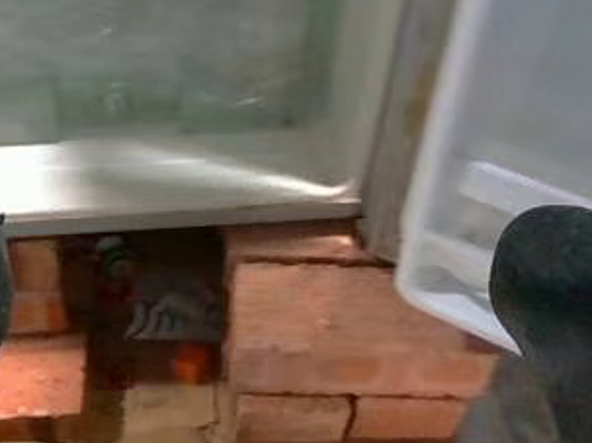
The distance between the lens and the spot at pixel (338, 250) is 69.7 cm.
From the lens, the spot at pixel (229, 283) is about 69.1 cm away.
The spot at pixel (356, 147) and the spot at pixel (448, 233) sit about 16.5 cm from each other.
